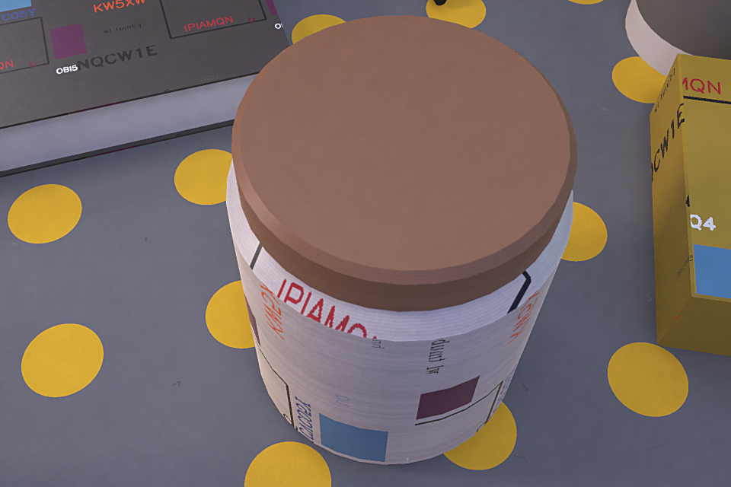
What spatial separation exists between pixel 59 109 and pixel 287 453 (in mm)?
141

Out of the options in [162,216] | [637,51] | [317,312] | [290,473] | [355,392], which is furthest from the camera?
[637,51]

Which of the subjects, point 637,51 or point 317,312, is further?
point 637,51

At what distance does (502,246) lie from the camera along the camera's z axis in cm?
16.5

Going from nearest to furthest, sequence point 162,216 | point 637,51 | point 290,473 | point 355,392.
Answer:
point 355,392, point 290,473, point 162,216, point 637,51

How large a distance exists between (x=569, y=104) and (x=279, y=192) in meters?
0.190

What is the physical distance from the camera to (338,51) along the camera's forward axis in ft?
0.631

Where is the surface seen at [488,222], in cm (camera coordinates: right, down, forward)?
(2.5, -0.4, 16.8)

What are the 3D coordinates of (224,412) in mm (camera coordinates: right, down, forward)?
(-43, 52, 257)

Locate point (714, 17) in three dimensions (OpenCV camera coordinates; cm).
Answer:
(12.7, -8.2, 30.6)

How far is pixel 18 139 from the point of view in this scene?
0.963 ft

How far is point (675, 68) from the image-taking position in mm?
298

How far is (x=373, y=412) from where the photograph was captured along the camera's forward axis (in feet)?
0.688

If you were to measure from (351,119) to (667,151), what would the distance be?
15.5cm

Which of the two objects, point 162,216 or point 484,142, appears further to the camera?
point 162,216

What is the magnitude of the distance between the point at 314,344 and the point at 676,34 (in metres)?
0.212

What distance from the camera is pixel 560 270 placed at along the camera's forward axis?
0.940ft

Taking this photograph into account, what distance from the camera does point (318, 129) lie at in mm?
180

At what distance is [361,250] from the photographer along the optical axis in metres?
0.163

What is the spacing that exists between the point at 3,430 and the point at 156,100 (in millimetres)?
122

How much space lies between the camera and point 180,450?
25.0cm

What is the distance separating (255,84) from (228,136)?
0.132 m
